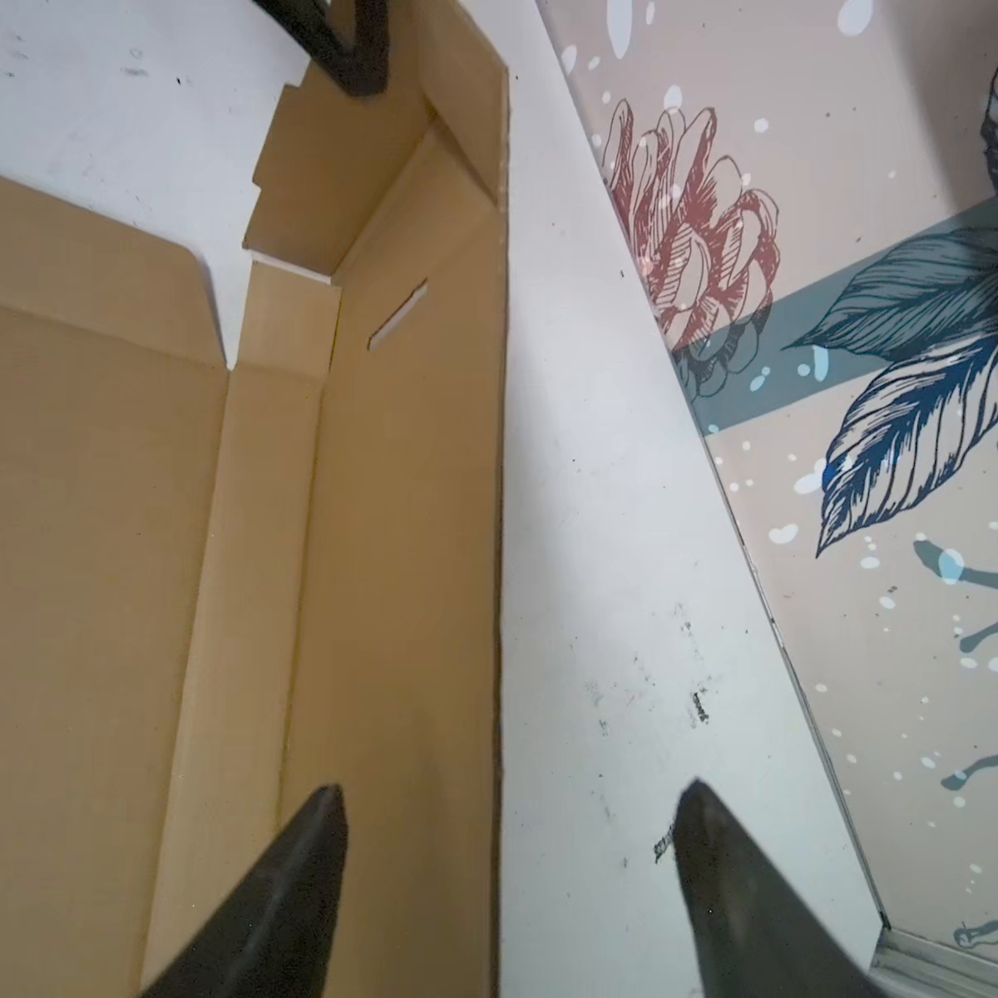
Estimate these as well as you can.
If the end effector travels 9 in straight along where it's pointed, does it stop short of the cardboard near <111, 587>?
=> No
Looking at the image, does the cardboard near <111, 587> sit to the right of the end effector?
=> No
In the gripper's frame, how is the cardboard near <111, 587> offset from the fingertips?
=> Left 6.7 in, down 2.0 in and forward 5.1 in
